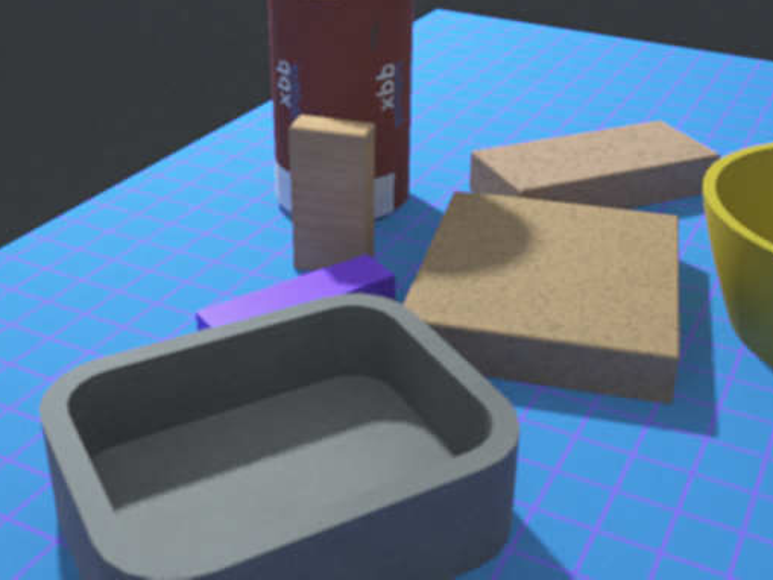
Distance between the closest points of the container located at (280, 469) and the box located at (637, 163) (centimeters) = 13.7
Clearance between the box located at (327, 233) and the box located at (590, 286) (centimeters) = 2.7
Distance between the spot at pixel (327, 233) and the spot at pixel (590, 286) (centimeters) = 11.3
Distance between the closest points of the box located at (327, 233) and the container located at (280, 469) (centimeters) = 7.3
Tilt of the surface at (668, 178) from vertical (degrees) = 0
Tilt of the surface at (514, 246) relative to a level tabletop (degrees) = 0
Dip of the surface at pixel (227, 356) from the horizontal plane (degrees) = 90
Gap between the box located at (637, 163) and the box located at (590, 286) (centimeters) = 0.6
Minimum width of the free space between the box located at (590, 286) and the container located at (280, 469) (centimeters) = 1.3
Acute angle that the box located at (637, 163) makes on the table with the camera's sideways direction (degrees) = 23
